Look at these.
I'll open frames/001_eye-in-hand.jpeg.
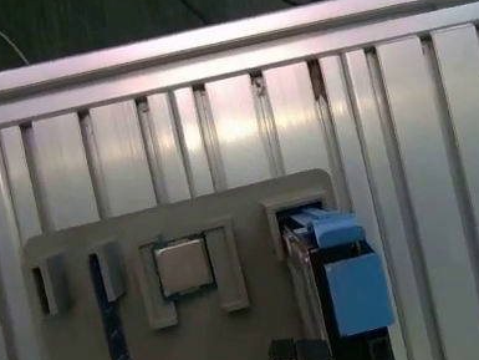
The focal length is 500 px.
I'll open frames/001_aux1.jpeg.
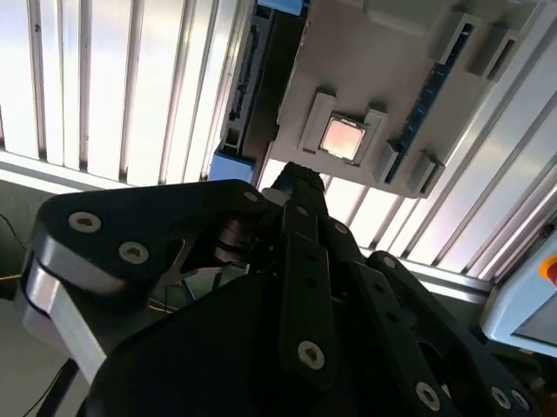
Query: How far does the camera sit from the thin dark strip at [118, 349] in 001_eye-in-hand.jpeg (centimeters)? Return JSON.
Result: {"value_cm": 30.6}
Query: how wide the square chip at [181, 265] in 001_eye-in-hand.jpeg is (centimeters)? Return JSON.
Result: {"value_cm": 3.2}
